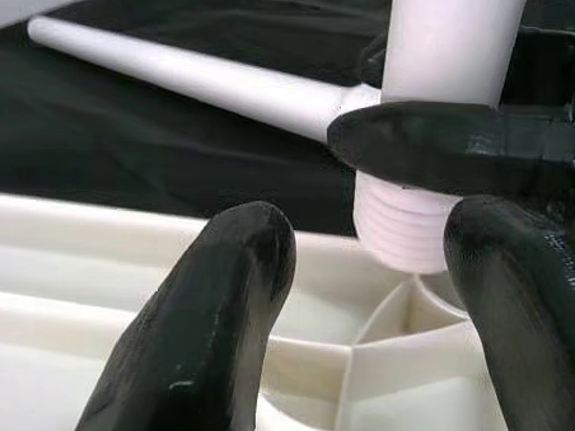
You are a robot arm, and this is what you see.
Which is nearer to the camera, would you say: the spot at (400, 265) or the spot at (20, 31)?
the spot at (400, 265)
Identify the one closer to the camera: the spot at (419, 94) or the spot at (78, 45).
the spot at (419, 94)
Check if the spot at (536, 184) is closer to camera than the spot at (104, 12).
yes
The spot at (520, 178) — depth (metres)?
approx. 0.125 metres
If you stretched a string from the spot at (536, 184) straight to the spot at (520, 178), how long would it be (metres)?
approx. 0.004 metres
